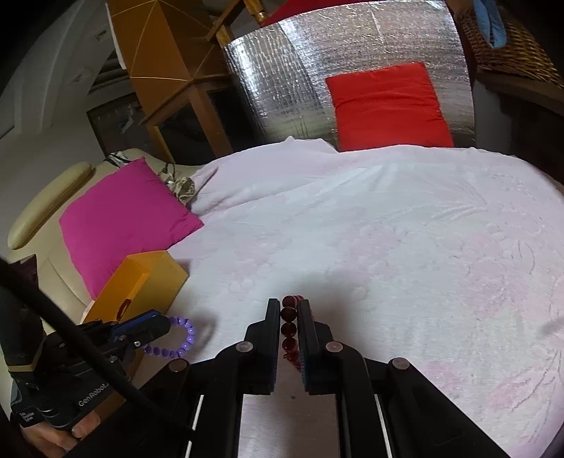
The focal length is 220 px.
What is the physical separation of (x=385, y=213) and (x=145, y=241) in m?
0.52

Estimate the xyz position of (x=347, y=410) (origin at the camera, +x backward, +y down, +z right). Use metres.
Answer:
(-0.047, 0.046, 0.018)

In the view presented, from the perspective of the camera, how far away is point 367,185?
0.38 meters

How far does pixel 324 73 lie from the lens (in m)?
0.65

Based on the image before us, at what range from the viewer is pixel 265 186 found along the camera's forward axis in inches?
20.66

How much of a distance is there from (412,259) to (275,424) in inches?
8.77

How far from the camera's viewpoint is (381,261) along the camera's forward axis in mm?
235

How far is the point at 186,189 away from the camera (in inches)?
22.64

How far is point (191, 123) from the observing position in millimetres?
776

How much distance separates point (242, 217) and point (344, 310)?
1.089 ft

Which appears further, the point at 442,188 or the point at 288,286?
the point at 442,188

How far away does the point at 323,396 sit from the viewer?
0.491 feet

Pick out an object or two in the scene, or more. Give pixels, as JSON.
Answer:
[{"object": "dark red bead bracelet", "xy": [289, 329]}, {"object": "orange box", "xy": [141, 282]}]

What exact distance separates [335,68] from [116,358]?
0.99 m

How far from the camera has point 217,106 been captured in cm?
75.6

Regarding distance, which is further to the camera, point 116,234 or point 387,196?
point 116,234

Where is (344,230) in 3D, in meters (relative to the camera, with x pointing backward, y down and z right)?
(-0.301, -0.025, 0.085)

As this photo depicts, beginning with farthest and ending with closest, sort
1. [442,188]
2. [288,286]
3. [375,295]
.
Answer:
[442,188] > [288,286] > [375,295]
